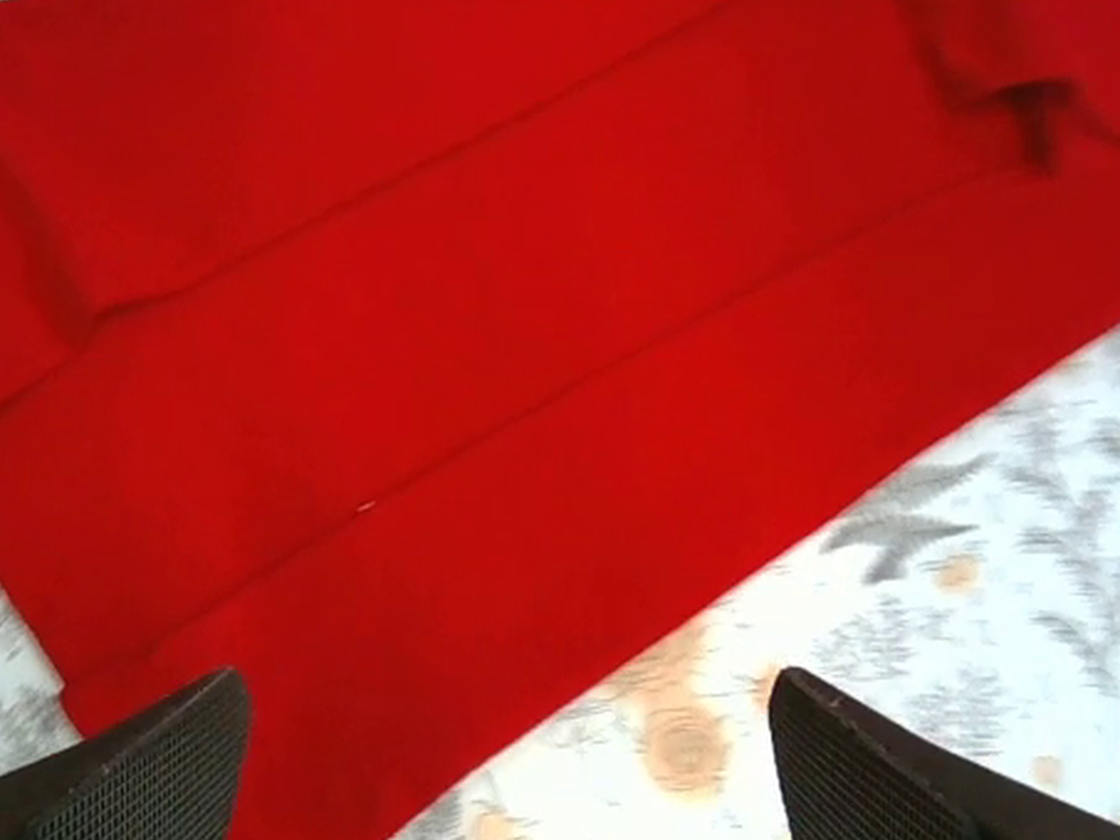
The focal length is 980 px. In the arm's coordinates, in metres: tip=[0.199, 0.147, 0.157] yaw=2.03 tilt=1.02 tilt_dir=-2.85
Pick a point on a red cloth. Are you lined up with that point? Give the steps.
Red cloth: at (369, 334)
Where the gripper would land, going straight down: (389, 689)
Offset right in the picture ≈ -0.008 m
Offset up in the picture ≈ 0.108 m
Picture right, in the arm's axes = (cos(yaw), sin(yaw)) = (cos(2.03), sin(2.03)) = (-0.443, 0.896)
Picture up, in the arm's axes = (-sin(yaw), cos(yaw)) = (-0.896, -0.443)
Move = offset right × picture right + offset up × picture up = -0.008 × (-0.443, 0.896) + 0.108 × (-0.896, -0.443) = (-0.093, -0.055) m
Goal = tip + move = (0.199, 0.147) + (-0.093, -0.055) = (0.106, 0.092) m
Length of the move = √((-0.093)² + (-0.055)²) = 0.108 m
Lined up (within 0.02 m)? 0.108 ≥ 0.02, so no
